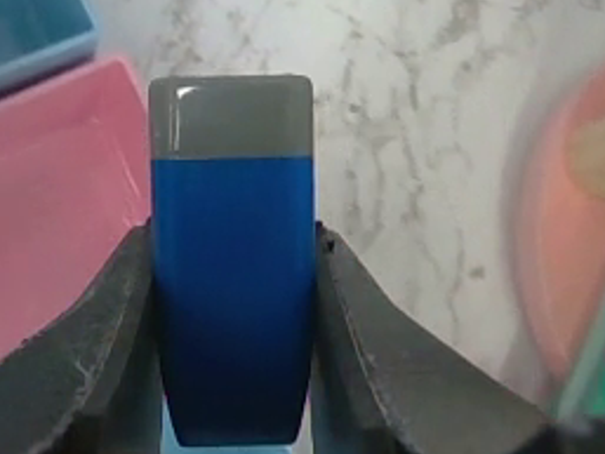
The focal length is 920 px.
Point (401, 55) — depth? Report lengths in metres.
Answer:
0.363 metres
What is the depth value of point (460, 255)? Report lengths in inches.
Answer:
14.4 inches
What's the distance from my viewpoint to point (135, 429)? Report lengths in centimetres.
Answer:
9.4 centimetres
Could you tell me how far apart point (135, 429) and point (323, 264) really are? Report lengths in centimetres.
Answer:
4.2 centimetres
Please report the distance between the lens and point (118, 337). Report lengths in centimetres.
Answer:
9.9 centimetres
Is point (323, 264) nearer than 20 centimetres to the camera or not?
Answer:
yes
